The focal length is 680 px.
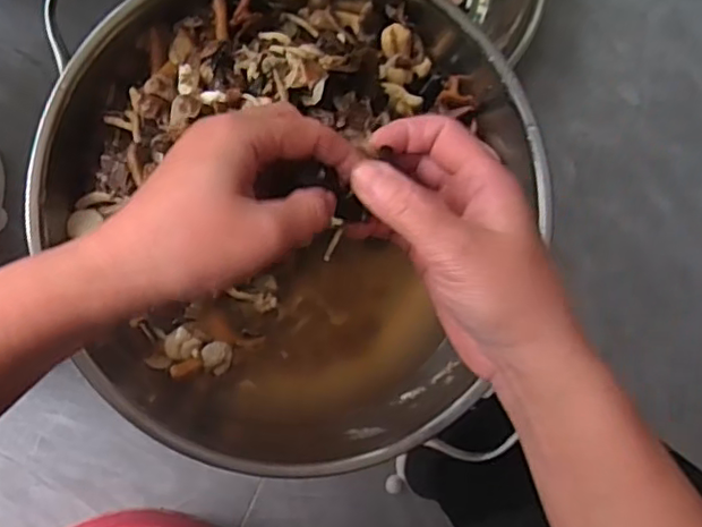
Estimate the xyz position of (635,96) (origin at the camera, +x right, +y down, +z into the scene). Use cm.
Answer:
(34.9, -20.7, 88.4)

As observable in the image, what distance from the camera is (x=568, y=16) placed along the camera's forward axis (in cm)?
86.0

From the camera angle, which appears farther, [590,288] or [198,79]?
[590,288]

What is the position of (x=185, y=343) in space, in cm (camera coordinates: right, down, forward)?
(-11.9, 5.7, 47.2)

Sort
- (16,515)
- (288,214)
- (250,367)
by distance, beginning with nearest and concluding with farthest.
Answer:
(288,214)
(250,367)
(16,515)

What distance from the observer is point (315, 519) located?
759mm

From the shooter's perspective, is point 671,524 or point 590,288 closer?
point 671,524

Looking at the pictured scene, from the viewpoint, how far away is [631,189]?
887 millimetres

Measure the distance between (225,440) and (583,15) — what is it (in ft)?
2.23

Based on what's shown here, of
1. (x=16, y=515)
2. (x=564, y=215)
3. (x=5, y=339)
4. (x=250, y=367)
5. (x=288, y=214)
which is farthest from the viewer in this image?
(x=564, y=215)

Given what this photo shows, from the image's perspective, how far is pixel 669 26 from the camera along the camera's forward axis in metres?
0.88

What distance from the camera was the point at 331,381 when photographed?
530 millimetres

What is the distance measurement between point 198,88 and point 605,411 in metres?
0.30

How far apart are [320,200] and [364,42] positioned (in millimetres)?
229

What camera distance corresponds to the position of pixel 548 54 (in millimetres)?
854

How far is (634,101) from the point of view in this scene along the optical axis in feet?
2.90

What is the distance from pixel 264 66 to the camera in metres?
0.43

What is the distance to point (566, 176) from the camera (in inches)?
33.81

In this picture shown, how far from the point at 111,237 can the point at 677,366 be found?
0.81m

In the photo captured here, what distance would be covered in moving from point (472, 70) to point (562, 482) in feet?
1.02

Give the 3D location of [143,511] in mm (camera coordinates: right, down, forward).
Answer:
(-222, 264, 702)

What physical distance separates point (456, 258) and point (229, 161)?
10.5 centimetres

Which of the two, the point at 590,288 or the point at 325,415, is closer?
the point at 325,415
